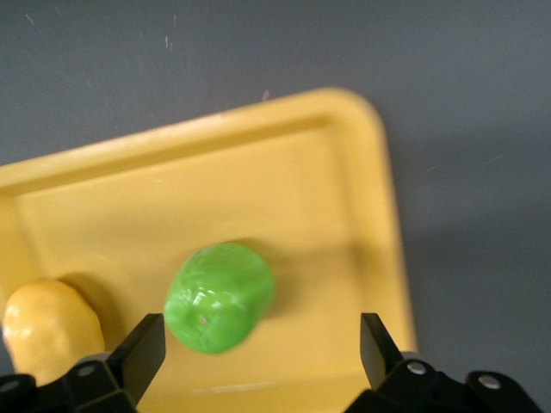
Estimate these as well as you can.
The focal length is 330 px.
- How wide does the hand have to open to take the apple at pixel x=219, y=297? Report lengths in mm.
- 60 millimeters
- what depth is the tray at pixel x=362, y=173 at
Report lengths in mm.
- I'd say 226 millimeters.
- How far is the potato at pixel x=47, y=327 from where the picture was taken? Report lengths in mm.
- It's 256 millimeters away.
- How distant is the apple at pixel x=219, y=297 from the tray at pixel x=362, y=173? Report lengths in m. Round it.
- Best guess: 0.12 meters.
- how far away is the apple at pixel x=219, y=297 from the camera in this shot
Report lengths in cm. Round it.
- Depth: 20 centimeters.
